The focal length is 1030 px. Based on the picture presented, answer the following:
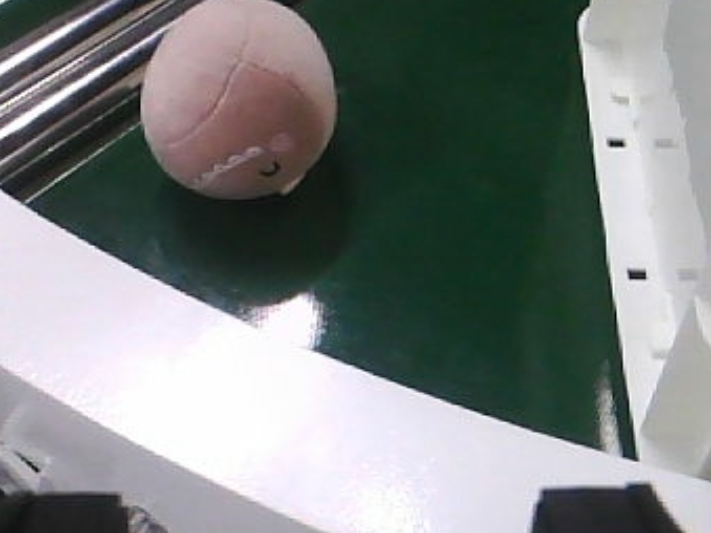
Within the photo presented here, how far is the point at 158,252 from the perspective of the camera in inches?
17.84

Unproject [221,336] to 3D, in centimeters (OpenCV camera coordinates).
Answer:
(-4.8, 2.5, 36.8)

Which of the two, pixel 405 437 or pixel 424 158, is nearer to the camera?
pixel 405 437

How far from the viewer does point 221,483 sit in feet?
1.085

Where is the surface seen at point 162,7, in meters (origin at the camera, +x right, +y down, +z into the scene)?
(-0.106, -0.142, 0.569)

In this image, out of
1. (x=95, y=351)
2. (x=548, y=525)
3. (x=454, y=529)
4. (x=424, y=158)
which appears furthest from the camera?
(x=424, y=158)

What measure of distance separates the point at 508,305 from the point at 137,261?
0.530ft

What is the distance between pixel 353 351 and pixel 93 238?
136mm

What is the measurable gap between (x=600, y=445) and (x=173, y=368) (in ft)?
0.515

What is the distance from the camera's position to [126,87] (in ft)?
1.765

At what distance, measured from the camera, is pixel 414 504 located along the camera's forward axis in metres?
0.324

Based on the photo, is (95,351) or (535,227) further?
(535,227)

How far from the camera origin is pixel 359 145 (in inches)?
19.29

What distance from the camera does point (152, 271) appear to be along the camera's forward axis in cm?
44.6

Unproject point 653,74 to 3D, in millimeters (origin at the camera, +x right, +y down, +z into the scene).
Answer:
(140, -90, 494)

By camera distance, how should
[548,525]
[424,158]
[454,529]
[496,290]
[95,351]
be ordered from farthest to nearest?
[424,158] > [496,290] > [95,351] > [454,529] > [548,525]

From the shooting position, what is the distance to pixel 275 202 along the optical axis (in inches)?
18.43

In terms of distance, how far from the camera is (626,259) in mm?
429

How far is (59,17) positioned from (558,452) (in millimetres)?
381

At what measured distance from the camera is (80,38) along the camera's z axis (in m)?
0.558

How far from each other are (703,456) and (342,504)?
11.5 cm

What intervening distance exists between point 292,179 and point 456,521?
0.591ft

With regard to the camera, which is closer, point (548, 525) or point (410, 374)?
point (548, 525)
